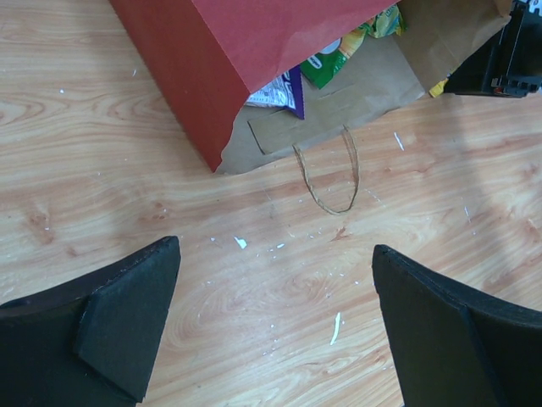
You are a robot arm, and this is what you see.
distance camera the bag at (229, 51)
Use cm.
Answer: about 18 cm
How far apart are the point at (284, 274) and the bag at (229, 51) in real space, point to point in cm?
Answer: about 22 cm
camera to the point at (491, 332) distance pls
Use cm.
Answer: about 7 cm
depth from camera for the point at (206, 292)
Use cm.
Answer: about 30 cm
